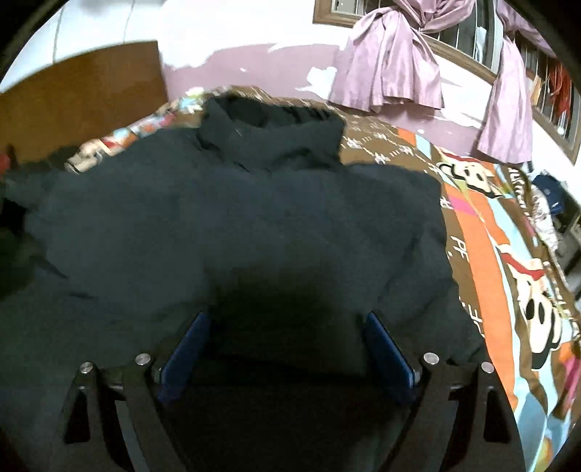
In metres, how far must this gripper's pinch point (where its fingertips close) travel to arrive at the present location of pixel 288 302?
0.007

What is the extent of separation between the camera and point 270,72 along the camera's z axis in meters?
0.794

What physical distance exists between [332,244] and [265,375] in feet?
0.323

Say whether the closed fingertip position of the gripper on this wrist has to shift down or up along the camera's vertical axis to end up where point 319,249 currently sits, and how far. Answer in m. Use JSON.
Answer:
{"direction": "up", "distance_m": 0.038}

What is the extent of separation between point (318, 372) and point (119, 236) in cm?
18.8

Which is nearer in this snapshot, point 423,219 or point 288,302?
point 288,302

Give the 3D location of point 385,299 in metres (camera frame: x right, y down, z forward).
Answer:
(0.063, 0.031, 0.131)

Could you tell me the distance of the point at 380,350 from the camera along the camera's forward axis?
0.301 feet

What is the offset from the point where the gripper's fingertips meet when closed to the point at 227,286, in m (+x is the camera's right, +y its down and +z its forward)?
(-0.039, -0.014, 0.008)

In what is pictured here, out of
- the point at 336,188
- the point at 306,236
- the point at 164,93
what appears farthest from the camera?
the point at 164,93

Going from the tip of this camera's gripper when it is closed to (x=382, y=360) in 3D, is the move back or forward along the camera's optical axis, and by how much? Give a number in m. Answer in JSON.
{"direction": "back", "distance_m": 0.042}

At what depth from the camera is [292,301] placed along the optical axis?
0.128 meters

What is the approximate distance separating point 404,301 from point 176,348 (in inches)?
5.23

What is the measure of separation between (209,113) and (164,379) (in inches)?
12.77

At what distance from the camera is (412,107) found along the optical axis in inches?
27.89

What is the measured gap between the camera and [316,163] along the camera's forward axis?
271mm

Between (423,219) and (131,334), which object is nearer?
(131,334)

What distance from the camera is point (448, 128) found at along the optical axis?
703mm

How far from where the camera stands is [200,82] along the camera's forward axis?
0.875m

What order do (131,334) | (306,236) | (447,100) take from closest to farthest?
(131,334)
(306,236)
(447,100)

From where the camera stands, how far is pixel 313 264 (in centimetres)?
14.4

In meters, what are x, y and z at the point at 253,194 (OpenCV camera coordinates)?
(-0.032, -0.055, 0.209)

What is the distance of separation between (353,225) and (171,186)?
0.189 metres

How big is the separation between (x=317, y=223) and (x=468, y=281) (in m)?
0.163

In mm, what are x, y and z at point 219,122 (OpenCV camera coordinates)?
(-96, -183, 267)

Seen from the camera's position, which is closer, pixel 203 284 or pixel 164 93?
pixel 203 284

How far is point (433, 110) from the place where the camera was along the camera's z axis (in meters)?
0.679
